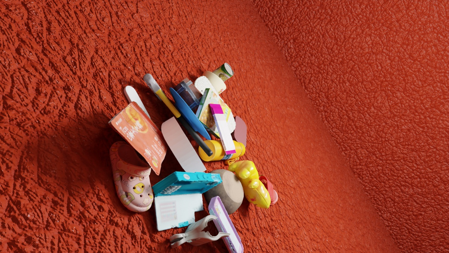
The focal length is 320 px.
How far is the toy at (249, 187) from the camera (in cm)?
120.7
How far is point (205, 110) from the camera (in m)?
1.294
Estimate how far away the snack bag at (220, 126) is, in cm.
118.4
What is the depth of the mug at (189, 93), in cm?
120.2
